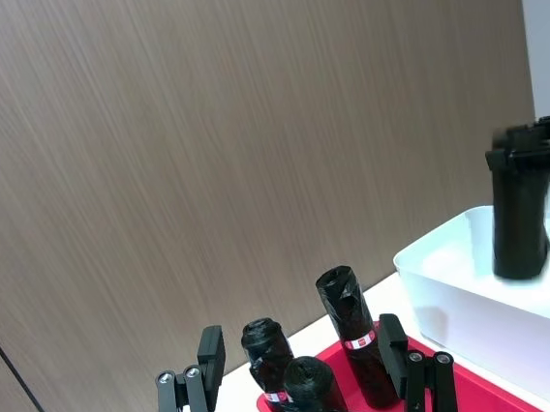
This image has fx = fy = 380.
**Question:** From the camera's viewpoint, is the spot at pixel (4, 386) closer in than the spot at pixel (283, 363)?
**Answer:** No

